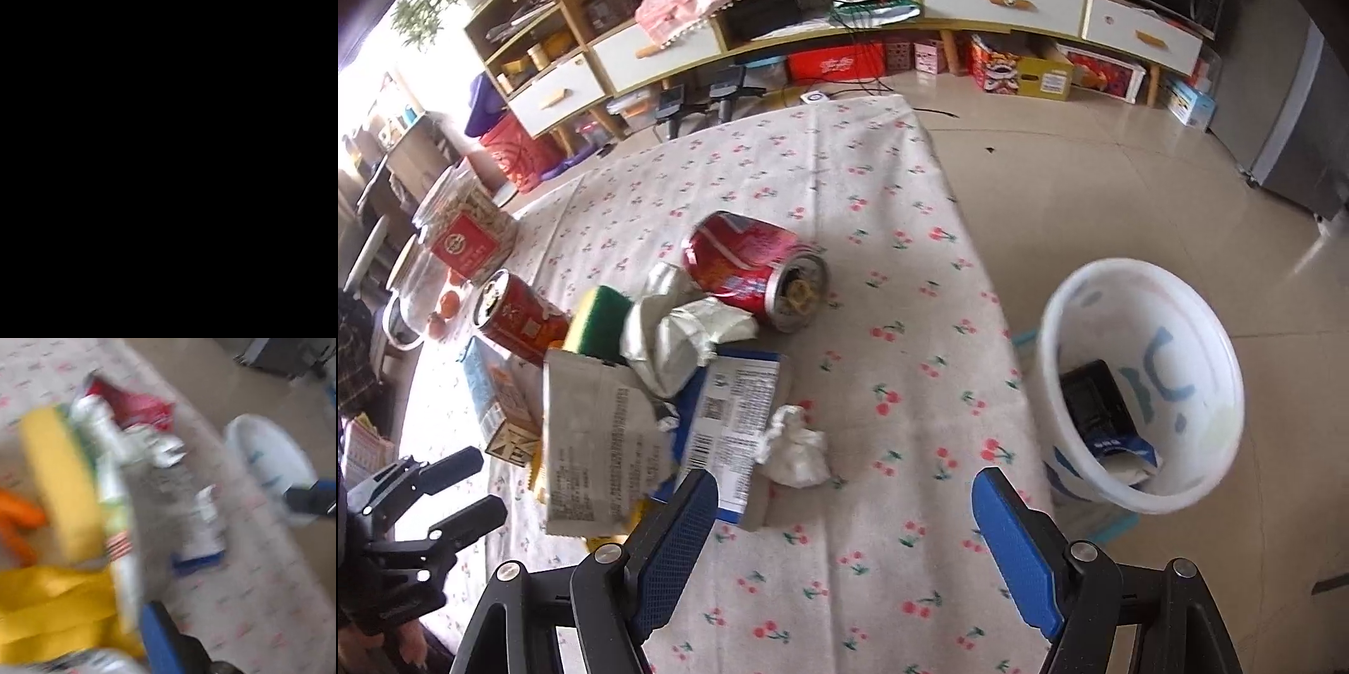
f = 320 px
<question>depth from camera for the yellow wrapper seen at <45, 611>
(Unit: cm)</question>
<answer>15.5 cm</answer>
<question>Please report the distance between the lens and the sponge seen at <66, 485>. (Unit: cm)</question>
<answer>16.8 cm</answer>
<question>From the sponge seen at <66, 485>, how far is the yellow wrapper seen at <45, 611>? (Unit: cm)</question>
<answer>6.9 cm</answer>
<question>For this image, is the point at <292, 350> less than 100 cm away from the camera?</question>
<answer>No</answer>
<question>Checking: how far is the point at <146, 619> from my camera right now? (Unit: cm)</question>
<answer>11.1 cm</answer>
